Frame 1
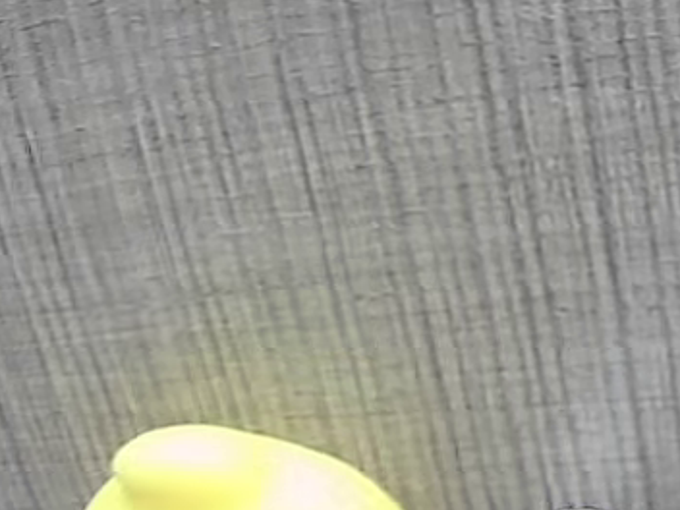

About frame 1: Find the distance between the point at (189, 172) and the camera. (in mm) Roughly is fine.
96 millimeters
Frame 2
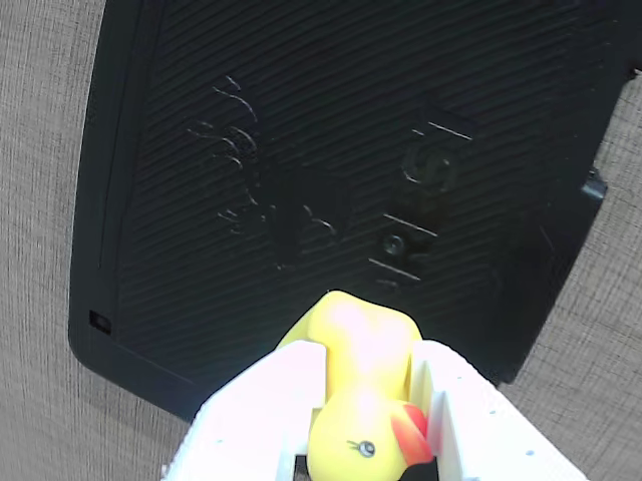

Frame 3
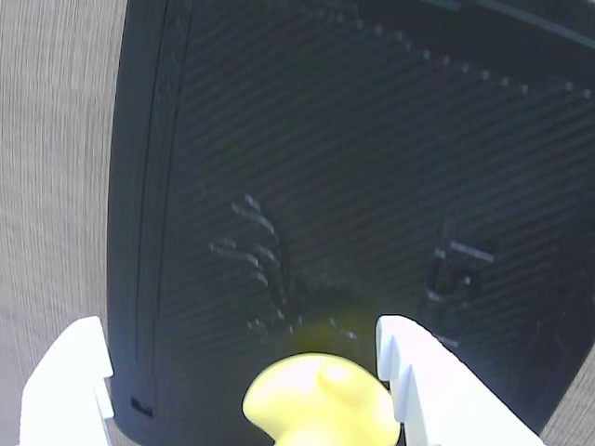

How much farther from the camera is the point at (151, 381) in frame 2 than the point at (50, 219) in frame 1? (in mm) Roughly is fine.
59 millimeters
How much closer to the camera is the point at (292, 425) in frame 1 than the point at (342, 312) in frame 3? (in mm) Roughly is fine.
21 millimeters
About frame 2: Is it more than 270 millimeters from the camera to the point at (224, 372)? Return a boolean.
False
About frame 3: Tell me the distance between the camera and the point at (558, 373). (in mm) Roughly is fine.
118 millimeters
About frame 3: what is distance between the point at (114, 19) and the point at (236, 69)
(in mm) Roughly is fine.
41 millimeters
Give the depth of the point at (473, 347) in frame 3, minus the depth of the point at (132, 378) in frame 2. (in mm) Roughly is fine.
-41 millimeters
